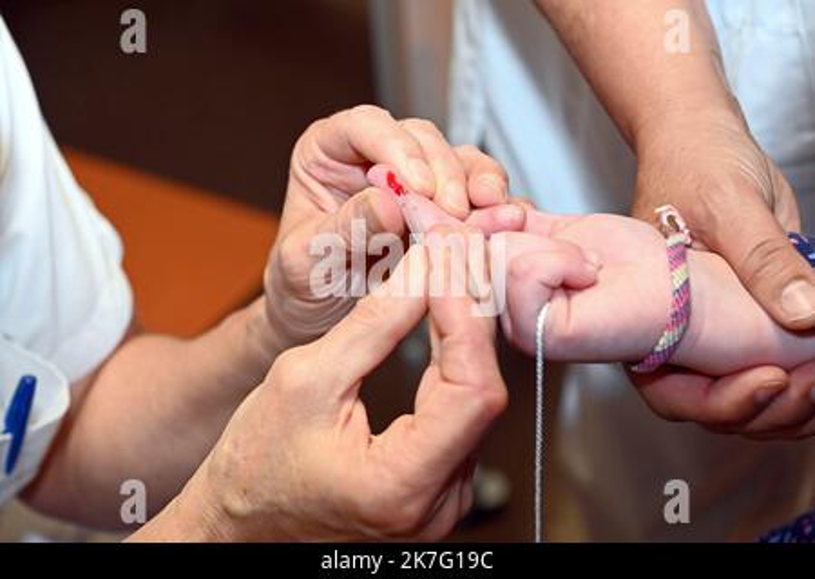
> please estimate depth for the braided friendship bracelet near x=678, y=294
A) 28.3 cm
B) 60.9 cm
B) 60.9 cm
